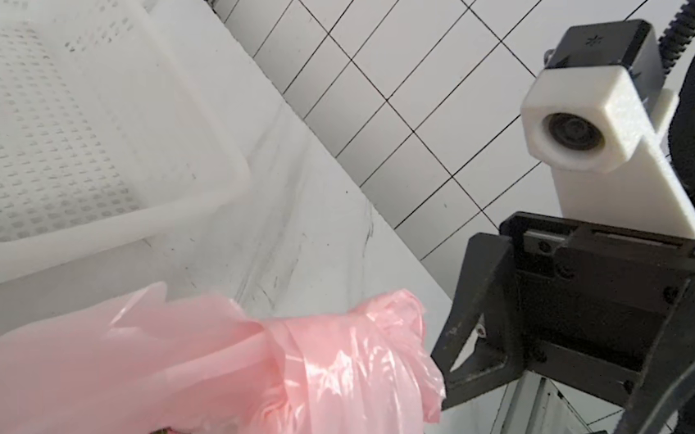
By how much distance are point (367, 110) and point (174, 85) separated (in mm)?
394

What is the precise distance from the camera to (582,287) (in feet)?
0.843

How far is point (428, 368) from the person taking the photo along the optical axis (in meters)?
0.166

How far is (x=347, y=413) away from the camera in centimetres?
14.0

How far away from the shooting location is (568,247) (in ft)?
0.826

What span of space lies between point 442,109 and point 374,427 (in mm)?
688

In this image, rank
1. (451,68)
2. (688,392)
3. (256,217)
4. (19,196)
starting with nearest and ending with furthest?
(688,392) → (19,196) → (256,217) → (451,68)

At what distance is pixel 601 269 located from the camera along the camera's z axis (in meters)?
0.247

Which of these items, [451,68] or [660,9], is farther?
[451,68]

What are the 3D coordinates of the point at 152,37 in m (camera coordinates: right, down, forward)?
(-0.187, -0.163, 0.498)

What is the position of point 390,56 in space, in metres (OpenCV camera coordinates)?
(0.057, -0.217, 0.801)

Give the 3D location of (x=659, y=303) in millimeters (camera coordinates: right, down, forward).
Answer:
(116, 30, 237)

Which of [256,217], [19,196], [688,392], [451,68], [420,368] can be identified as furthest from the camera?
[451,68]

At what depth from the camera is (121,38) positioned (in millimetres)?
508

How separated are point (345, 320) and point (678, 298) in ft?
0.435

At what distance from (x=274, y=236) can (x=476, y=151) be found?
316 mm

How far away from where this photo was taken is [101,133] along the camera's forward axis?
514 mm

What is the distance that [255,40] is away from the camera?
0.883m

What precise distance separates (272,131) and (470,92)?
27.0cm

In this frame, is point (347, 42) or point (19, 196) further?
point (347, 42)

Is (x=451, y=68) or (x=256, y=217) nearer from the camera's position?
(x=256, y=217)

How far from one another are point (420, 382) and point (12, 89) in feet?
1.573

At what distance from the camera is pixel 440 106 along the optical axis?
79.1 cm
